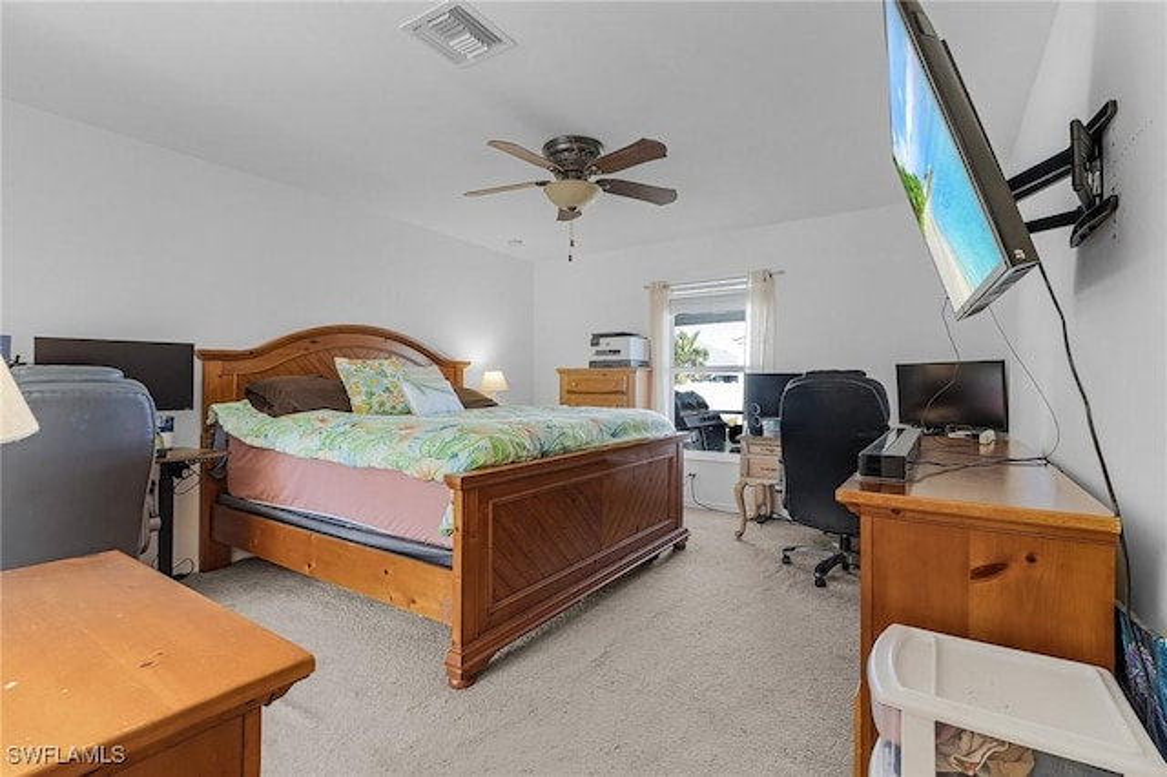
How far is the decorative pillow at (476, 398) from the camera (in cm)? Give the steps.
Endpoints: (454, 389), (498, 405)
Real size ~ 37.0 cm
Size in the image = sqrt((498 - 454)**2 + (405 - 389)**2) = 47 px
Focal length ~ 550 px
Depth = focal length * real size / size in the image = 550 * 37.0 / 47 = 433.0 cm
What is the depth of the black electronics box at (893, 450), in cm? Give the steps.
Endpoints: (859, 453), (918, 453)
Real size ~ 14.1 cm
Size in the image = 918 - 859 = 59 px
Depth = focal length * real size / size in the image = 550 * 14.1 / 59 = 131.4 cm
